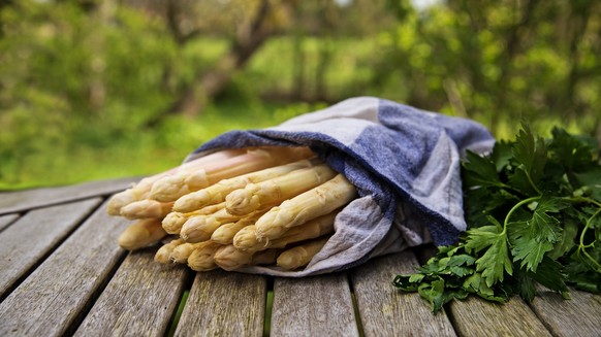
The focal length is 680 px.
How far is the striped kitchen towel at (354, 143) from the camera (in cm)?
62.0
